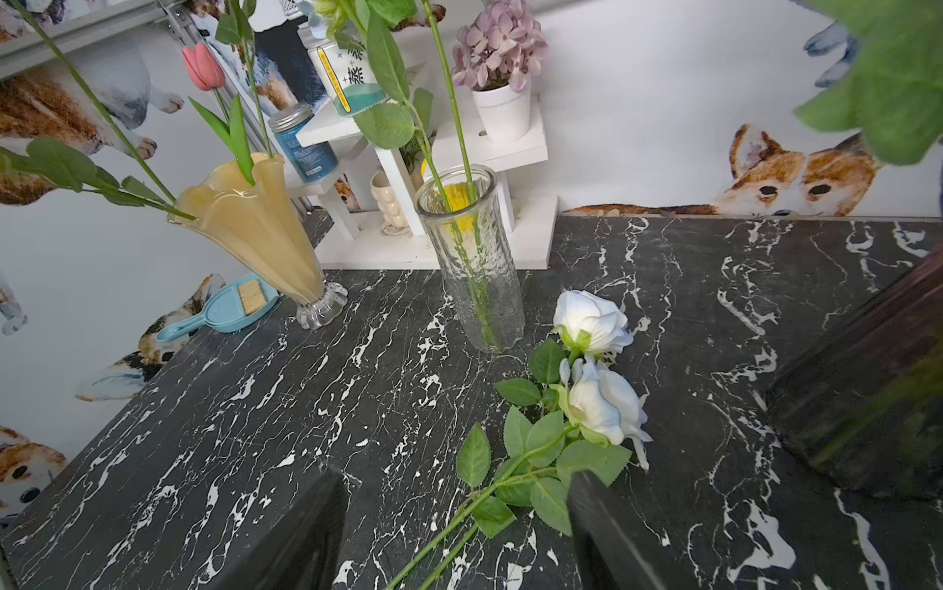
Operator: Plotting raw top-origin pixel (x, y) centers on a standard y-up chart, which point sits nearer the chart's bottom, the purple potted plant or the creamy-yellow vase?
Robot: The purple potted plant
Operator: From the viewpoint of someone looking back toward the camera, is the creamy-yellow vase left of the purple potted plant?
Robot: No
Operator: If a divider were set up midway between the creamy-yellow vase and the purple potted plant, which compartment would the purple potted plant end up in, from the camera's view: right or left?
Robot: Right
